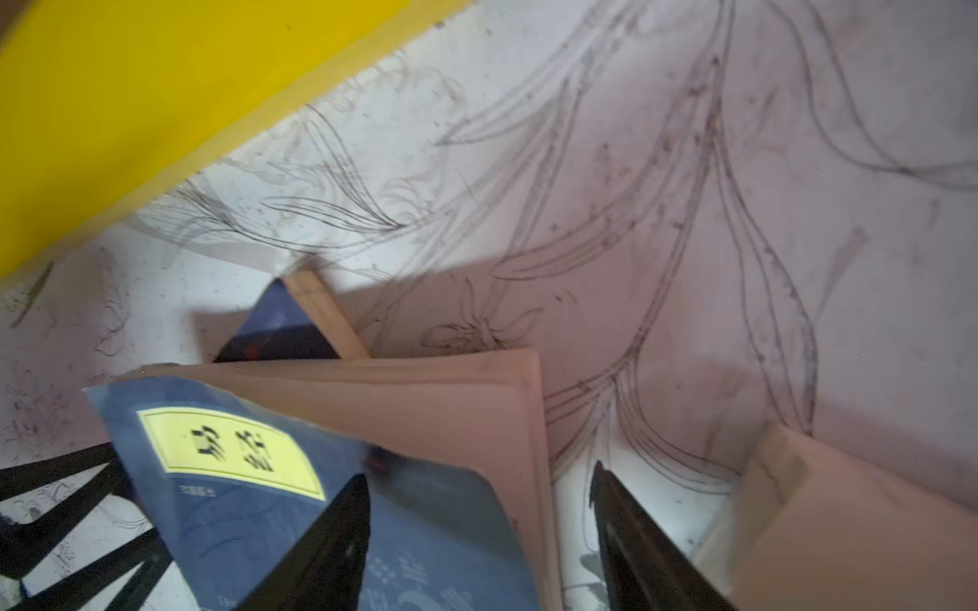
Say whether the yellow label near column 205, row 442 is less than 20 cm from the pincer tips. yes
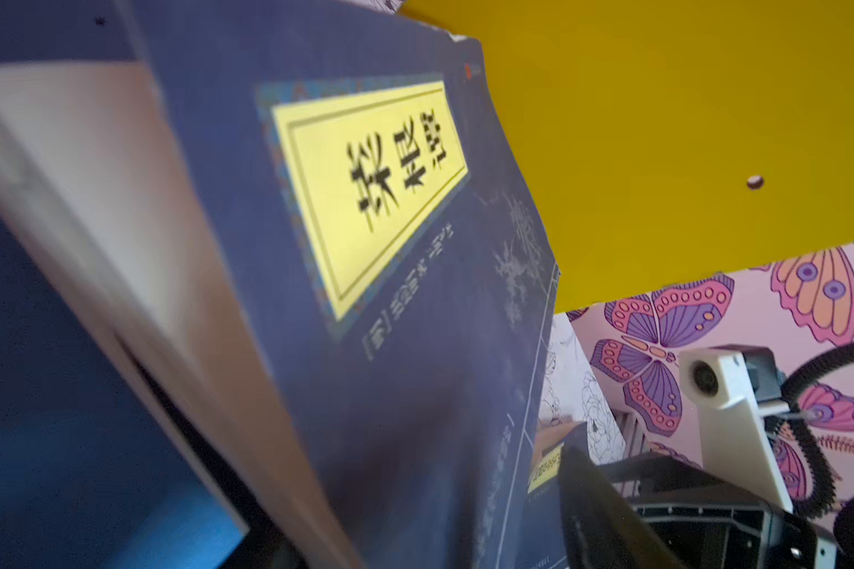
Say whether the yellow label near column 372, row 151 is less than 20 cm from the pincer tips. yes
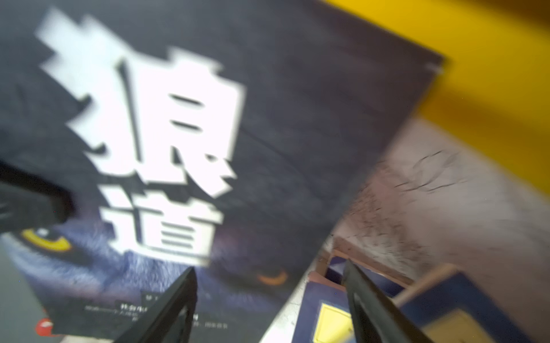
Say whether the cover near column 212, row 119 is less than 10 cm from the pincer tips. yes
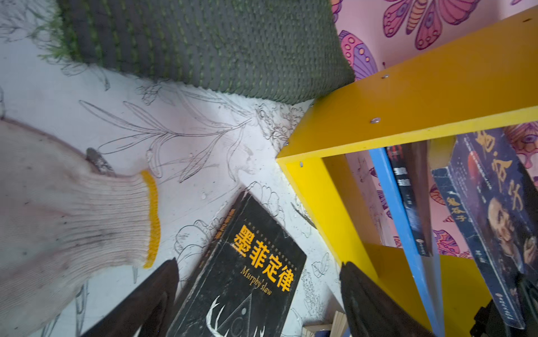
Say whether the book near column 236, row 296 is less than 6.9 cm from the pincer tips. no
